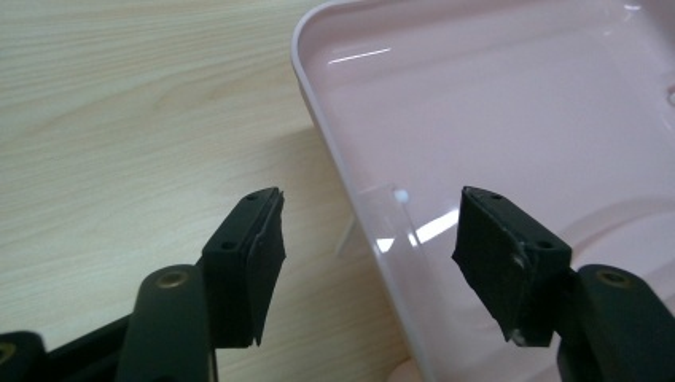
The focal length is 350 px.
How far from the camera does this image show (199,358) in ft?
0.16

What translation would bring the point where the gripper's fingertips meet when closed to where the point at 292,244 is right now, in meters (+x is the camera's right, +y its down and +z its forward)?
(-0.038, 0.027, 0.101)

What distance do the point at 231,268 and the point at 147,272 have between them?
0.497 feet

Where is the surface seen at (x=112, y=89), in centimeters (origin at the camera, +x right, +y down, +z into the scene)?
(-13.6, -6.1, 20.8)

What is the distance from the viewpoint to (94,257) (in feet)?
0.62

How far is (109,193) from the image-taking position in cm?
19.6

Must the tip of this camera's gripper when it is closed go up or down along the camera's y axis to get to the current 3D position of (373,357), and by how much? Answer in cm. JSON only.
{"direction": "down", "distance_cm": 9.6}

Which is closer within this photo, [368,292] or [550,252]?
[550,252]

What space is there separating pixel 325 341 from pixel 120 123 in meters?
0.18

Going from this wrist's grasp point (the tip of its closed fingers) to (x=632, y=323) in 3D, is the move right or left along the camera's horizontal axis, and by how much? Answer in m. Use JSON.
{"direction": "right", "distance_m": 0.037}

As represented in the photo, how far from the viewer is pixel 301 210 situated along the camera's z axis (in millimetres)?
219

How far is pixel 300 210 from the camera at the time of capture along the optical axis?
0.717 ft

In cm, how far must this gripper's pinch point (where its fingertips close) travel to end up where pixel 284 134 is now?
13.0

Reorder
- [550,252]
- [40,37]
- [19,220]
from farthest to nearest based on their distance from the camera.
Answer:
[40,37] → [19,220] → [550,252]

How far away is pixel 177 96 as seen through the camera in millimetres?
216

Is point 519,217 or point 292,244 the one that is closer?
point 519,217

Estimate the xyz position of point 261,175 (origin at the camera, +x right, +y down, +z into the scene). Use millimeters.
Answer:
(-47, -9, 218)

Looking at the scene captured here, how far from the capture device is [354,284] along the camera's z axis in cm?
21.7

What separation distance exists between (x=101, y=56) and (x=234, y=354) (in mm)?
197

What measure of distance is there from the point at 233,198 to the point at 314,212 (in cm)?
5.1

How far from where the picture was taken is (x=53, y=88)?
0.20m

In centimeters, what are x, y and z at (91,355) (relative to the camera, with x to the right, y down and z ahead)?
(-4.3, 2.9, 6.1)

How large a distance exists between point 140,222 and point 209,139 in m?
0.06

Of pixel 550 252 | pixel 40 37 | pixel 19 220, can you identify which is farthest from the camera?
pixel 40 37

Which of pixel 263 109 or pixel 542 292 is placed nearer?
pixel 542 292

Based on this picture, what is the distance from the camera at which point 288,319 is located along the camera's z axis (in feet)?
0.67

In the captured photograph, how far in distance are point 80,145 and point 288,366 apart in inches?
6.94
